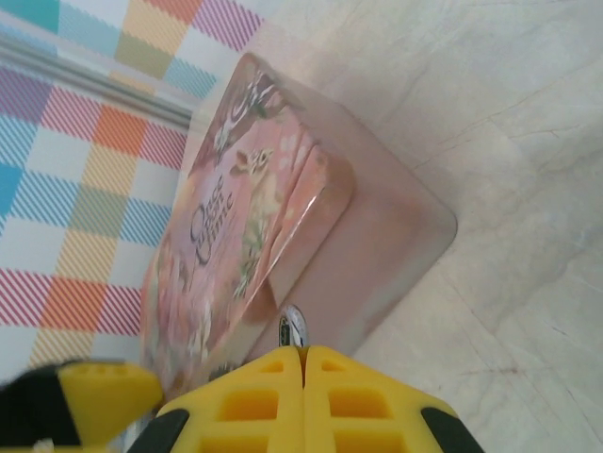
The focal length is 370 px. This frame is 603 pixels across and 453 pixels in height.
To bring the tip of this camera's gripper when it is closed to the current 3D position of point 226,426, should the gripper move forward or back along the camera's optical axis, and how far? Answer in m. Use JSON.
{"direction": "back", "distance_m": 0.033}

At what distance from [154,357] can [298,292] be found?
0.15 meters

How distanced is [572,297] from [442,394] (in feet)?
0.23

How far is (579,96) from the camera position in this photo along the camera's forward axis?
0.15 m

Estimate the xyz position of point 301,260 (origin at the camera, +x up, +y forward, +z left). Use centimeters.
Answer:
(-1.4, 15.4, -0.2)

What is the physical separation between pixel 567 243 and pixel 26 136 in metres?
0.80

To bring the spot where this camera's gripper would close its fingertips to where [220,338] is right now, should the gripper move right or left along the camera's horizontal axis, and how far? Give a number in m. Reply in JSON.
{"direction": "left", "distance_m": 0.038}

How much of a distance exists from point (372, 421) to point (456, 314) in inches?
5.04

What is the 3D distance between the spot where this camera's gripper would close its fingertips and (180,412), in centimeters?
3.7

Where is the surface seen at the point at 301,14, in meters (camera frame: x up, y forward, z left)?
(0.237, 0.410, -0.005)

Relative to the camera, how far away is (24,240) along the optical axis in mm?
627

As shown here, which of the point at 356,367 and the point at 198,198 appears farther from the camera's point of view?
the point at 198,198

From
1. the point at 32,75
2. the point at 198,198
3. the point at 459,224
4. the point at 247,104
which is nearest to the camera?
the point at 459,224

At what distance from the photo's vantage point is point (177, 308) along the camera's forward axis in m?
0.24

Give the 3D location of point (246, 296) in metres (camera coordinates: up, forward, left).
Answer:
(-0.031, 0.166, 0.023)

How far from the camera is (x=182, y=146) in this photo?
82.0 cm

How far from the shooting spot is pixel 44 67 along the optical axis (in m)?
0.67

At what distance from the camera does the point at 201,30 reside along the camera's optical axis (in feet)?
1.90

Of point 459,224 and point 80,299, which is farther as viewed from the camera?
point 80,299

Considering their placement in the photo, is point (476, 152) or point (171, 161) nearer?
point (476, 152)

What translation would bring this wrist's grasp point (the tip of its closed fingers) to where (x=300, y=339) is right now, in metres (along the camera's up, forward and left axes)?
(0.005, 0.008, 0.001)

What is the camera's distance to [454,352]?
16.8 cm

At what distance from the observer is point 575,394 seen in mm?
128

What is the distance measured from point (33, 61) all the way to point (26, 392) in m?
0.68

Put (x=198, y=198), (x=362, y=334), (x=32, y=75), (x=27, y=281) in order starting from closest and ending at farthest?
(x=362, y=334)
(x=198, y=198)
(x=27, y=281)
(x=32, y=75)

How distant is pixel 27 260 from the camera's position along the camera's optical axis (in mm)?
624

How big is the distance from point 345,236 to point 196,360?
0.357ft
